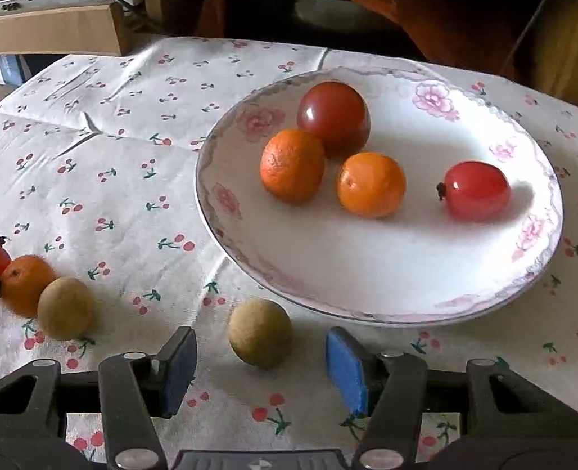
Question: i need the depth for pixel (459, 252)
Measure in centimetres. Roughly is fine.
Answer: ~19 centimetres

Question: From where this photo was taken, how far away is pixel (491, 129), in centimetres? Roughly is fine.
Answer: ~22 centimetres

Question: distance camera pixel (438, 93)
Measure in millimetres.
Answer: ~243 millimetres

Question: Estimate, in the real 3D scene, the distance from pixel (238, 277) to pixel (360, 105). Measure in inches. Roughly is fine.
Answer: ~4 inches

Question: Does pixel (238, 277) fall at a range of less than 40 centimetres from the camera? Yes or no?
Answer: yes

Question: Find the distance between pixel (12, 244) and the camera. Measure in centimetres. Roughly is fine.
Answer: ~21 centimetres

